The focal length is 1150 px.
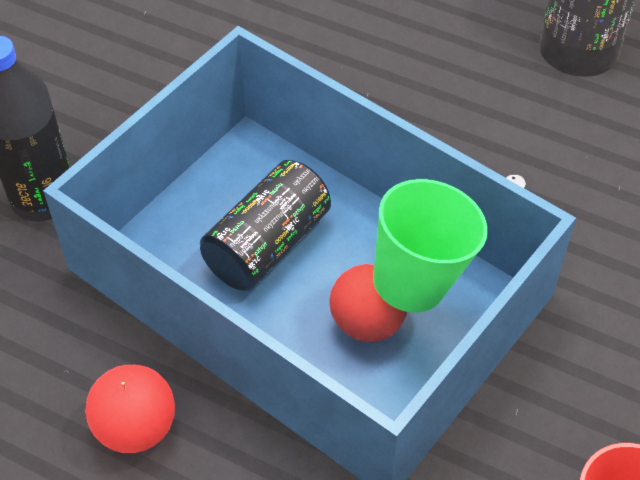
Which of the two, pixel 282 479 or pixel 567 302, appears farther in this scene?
pixel 567 302

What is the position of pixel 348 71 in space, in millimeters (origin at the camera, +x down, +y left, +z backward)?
(-183, -31, -1246)

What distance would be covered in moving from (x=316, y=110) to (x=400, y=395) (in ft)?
0.953

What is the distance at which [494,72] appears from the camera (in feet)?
4.083

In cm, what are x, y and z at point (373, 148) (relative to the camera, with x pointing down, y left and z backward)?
(-8.7, -5.1, -109.1)

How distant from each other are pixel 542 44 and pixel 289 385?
0.533 meters

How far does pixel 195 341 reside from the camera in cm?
100.3

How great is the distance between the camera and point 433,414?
36.34 inches

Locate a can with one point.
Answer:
[265, 225]

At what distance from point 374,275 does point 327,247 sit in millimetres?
126

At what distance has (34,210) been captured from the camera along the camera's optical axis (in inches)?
43.86

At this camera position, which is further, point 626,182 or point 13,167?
point 626,182

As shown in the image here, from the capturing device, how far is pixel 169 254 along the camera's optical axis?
110.1 cm

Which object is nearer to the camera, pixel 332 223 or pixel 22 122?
pixel 22 122

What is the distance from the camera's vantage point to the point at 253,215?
104.5 centimetres

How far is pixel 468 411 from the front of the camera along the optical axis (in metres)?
1.005

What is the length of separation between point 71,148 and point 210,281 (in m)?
0.227

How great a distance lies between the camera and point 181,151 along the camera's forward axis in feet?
3.727
